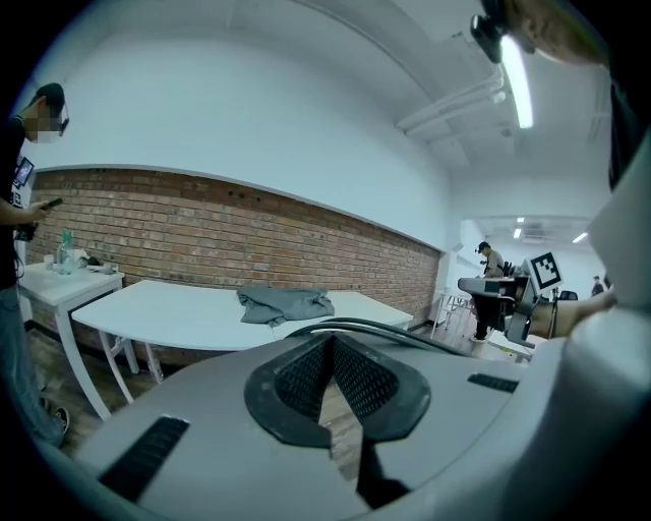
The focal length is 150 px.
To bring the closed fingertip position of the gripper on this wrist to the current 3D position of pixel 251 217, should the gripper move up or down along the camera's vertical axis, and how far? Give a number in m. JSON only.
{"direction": "up", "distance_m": 0.339}

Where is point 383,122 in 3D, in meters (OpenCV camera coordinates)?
(0.624, -1.549, 1.346)

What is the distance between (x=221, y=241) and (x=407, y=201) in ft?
6.089

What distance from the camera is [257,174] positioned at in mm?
831

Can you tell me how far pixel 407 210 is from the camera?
5.318 ft

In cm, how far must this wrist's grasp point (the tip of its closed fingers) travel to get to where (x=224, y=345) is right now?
47.0

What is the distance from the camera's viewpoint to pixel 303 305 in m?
0.752

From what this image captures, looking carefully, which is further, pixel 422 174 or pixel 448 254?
pixel 448 254

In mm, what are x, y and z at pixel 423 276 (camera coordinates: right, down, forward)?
(1518, 281, 2228)

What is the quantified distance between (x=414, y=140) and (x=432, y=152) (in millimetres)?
636

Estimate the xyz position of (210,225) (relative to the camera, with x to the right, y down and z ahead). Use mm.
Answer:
(-767, -216, 836)

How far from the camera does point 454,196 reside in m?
2.380

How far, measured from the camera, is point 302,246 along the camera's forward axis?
3.865 ft

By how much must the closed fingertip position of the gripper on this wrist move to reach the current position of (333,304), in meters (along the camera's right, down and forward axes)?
(0.018, 0.234, 0.823)

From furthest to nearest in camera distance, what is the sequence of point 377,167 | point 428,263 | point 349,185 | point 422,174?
1. point 428,263
2. point 422,174
3. point 377,167
4. point 349,185

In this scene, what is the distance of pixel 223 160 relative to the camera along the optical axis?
71.4 centimetres

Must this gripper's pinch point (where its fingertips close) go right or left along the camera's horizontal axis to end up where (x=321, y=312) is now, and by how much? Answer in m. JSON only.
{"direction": "left", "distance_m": 0.043}

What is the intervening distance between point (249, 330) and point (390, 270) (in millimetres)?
1613

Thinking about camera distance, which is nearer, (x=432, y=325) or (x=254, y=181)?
(x=254, y=181)

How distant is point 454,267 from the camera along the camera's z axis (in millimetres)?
2443

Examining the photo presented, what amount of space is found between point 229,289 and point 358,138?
1.644 meters

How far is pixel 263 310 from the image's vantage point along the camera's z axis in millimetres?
623

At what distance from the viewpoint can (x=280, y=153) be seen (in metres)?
0.881

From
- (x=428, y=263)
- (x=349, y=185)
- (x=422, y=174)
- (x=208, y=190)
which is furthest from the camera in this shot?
(x=428, y=263)

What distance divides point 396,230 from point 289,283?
1192 mm

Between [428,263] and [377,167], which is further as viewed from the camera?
[428,263]

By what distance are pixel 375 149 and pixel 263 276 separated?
156.3 cm
